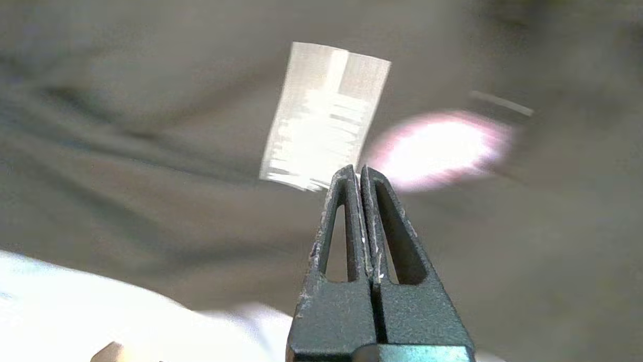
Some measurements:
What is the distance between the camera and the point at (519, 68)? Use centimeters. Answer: 18.0 centimeters.
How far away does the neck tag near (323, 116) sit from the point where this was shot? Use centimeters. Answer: 20.6 centimeters.
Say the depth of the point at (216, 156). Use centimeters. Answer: 21.4 centimeters.
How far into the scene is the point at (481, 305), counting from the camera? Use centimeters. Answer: 20.0 centimeters.
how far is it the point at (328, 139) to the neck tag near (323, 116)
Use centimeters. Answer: 1.5 centimeters.
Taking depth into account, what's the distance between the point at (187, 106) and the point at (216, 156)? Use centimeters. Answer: 3.6 centimeters.
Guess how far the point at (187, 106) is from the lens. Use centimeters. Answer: 21.2 centimeters.
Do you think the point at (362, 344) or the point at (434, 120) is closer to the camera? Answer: The point at (362, 344).
